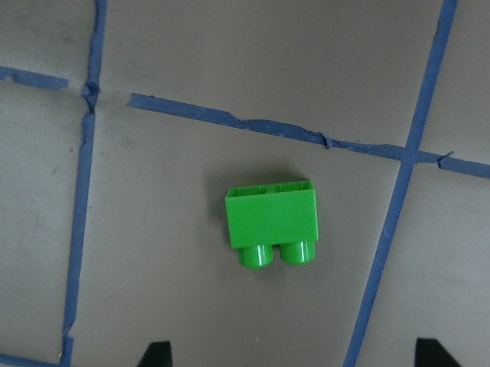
Question: Which way should you move, and how far in each direction, so you point directly at the green block at (269, 214)?
A. 0.3 in left, 1.6 in up
B. 0.3 in left, 1.6 in down
Answer: A

Question: I need the approach-axis distance from the fingertips to the green block at (269, 214).
A. 0.5 in
B. 2.2 in
C. 4.7 in
D. 1.0 in
Answer: C

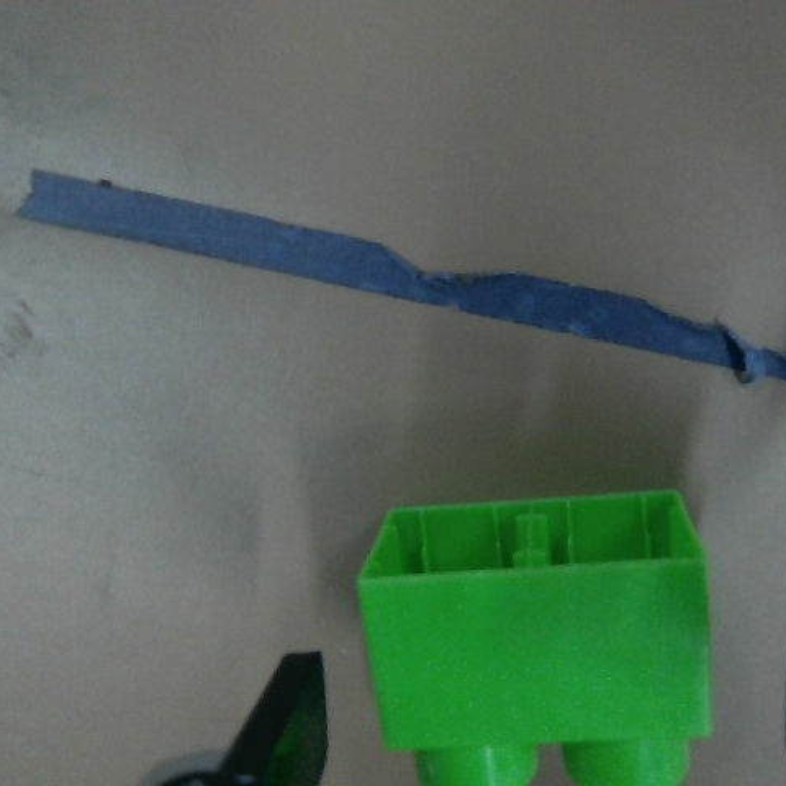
Question: Which way should you move, and how far in each direction, so you point directly at the green block at (531, 623)?
Answer: 0.2 in left, 0.8 in up

